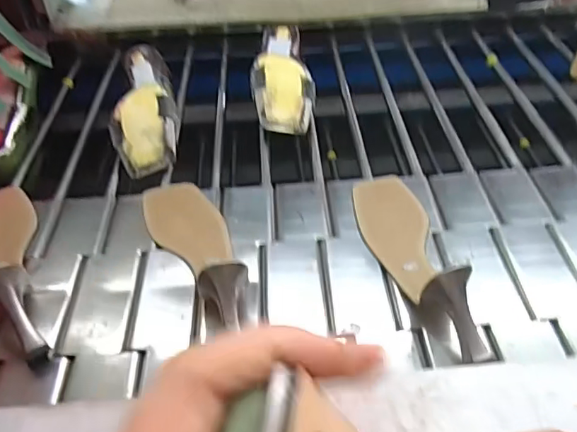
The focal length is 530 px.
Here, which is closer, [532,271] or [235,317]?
[235,317]

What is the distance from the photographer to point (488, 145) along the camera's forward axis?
771mm

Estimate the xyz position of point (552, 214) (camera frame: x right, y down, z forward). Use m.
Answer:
(0.302, -0.002, 0.605)

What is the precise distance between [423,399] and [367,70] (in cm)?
67.5

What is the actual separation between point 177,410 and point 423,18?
3.232ft

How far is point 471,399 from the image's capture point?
0.388 metres

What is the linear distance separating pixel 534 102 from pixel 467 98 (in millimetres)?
97

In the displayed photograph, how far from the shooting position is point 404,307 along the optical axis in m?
0.519

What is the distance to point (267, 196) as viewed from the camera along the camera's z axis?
640 mm

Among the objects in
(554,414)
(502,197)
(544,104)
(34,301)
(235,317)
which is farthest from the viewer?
(544,104)

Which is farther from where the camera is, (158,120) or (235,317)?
(158,120)

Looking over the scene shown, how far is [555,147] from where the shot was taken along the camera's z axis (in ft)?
2.312

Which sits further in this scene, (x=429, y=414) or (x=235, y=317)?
(x=235, y=317)

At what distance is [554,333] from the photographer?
19.25 inches

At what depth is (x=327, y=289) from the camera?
0.535 metres

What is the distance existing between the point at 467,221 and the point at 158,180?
381 mm

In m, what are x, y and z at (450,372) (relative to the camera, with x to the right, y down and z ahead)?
(0.124, 0.119, 0.404)

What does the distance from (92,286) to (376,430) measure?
0.326 metres

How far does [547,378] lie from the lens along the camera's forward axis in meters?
0.401

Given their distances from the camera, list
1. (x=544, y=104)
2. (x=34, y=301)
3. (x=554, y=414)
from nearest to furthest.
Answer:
(x=554, y=414) < (x=34, y=301) < (x=544, y=104)

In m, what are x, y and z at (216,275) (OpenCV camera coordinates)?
(-0.065, 0.054, 0.477)

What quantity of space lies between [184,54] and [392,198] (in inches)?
19.58

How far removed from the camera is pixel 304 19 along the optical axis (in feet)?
3.154
